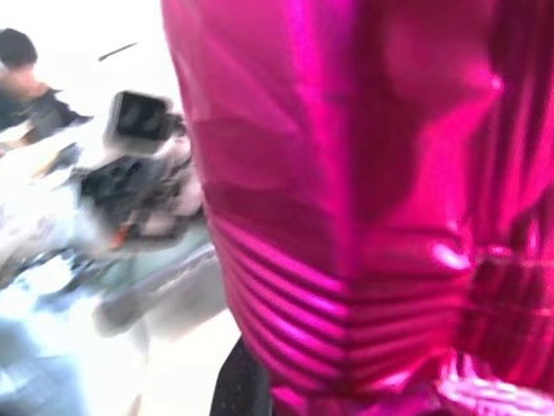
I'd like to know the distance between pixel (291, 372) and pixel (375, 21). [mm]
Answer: Approximately 43 millimetres.
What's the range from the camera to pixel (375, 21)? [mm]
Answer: Somewhere near 61 millimetres.
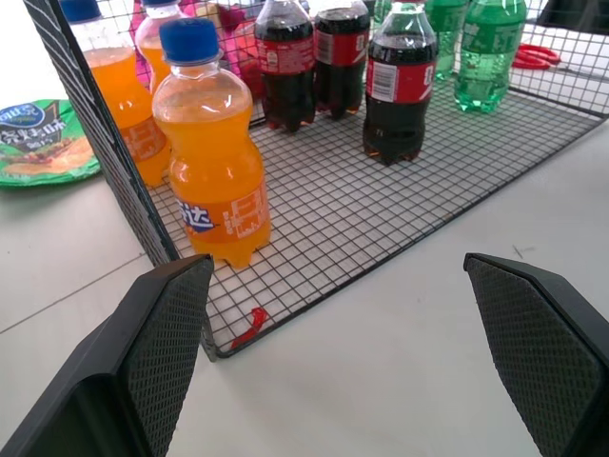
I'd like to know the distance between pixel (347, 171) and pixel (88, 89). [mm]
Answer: Approximately 260 millimetres.
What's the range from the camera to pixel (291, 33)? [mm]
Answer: Somewhere near 356 millimetres.
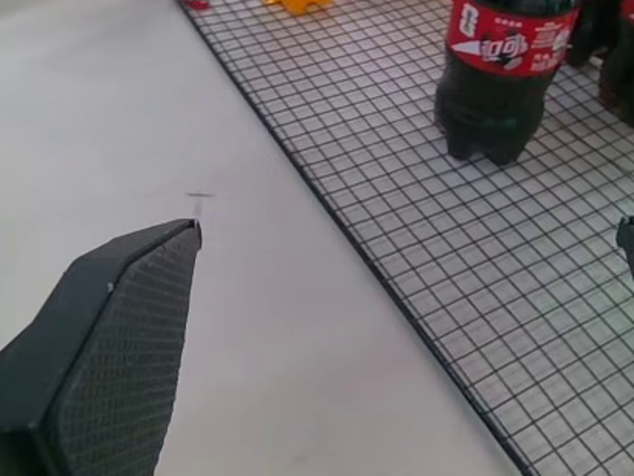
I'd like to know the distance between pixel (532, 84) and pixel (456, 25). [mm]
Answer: Approximately 48 millimetres.
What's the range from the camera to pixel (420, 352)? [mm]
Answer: Somewhere near 267 millimetres.
